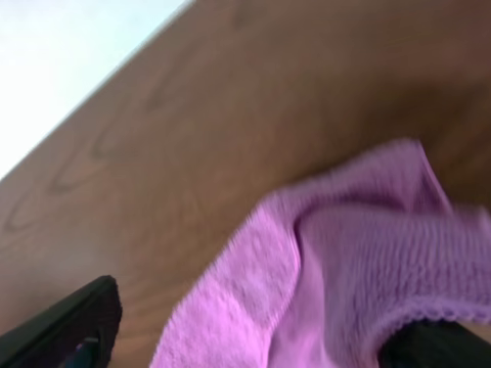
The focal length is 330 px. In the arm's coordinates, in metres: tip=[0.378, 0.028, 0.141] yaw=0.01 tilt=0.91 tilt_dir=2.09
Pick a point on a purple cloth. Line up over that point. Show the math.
Purple cloth: pixel (289, 272)
Spot straight below the gripper: (366, 301)
Offset right in the picture ≈ -0.045 m
Offset up in the picture ≈ 0.019 m
Picture right, in the arm's axes = (cos(yaw), sin(yaw)) = (cos(0.01), sin(0.01)) = (1.000, 0.010)
Picture up, in the arm's axes = (-sin(yaw), cos(yaw)) = (-0.010, 1.000)
Move = offset right · picture right + offset up · picture up = -0.045 · (1.000, 0.010) + 0.019 · (-0.010, 1.000) = (-0.045, 0.019) m
Target = tip + move = (0.378, 0.028) + (-0.045, 0.019) = (0.333, 0.047) m
Distance to move = √((-0.045)² + 0.019²) = 0.049 m
Lined up to begin with (within 0.02 m)? 0.049 ≥ 0.02, so no
